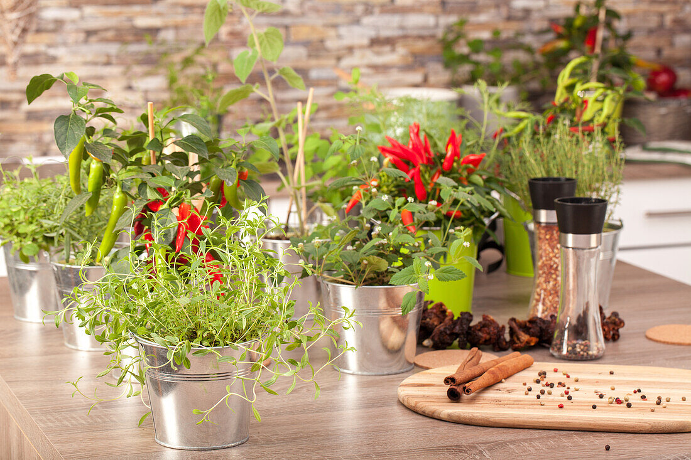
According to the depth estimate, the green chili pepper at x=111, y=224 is 1.4 m from the camera.
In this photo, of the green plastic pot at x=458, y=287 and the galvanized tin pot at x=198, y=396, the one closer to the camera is the galvanized tin pot.
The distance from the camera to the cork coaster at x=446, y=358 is 1.5 m.
